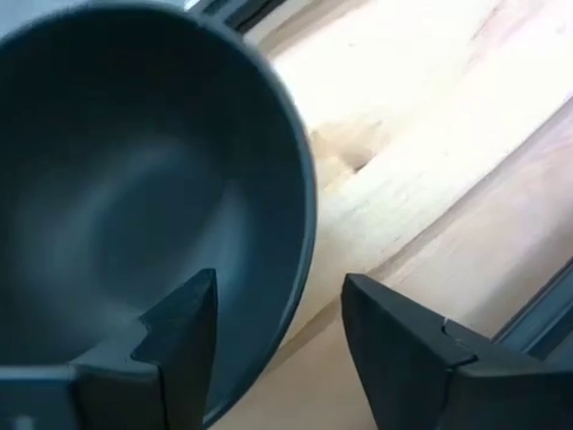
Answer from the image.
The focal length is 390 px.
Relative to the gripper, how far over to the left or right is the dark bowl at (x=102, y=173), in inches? left by 3.2 inches
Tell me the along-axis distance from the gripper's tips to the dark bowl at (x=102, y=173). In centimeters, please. 8.9 centimeters
